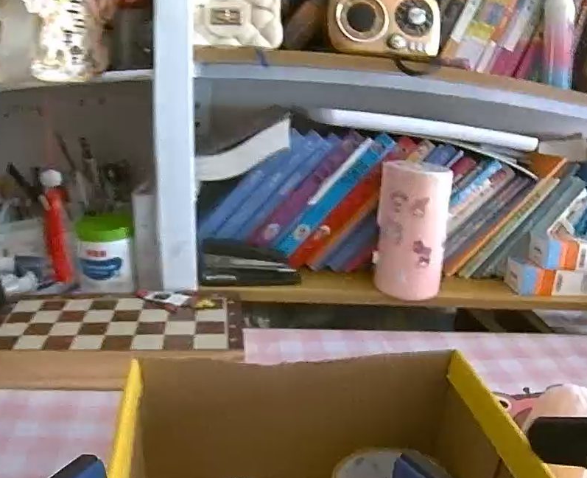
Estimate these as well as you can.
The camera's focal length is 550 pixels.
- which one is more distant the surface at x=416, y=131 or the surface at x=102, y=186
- the surface at x=102, y=186
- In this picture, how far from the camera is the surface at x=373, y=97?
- 78.7 cm
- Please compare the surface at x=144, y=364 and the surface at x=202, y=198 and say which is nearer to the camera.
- the surface at x=144, y=364
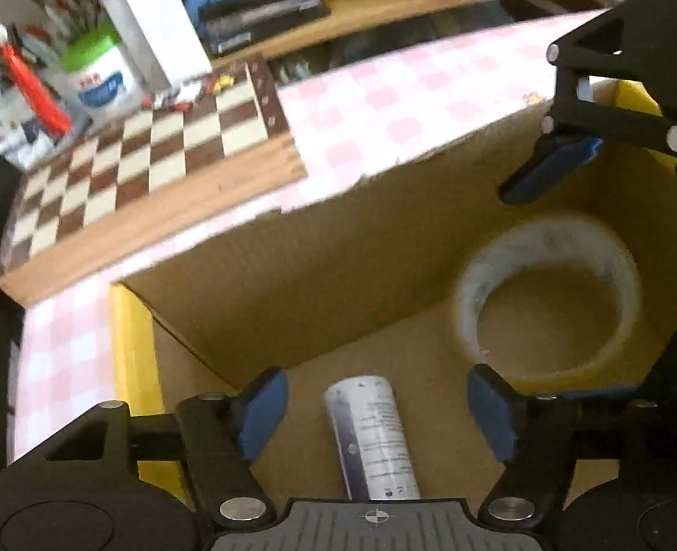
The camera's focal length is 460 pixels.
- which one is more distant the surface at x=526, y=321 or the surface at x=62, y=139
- the surface at x=62, y=139
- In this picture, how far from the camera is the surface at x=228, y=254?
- 16.9 cm
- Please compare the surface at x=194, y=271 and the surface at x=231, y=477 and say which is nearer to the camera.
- the surface at x=231, y=477
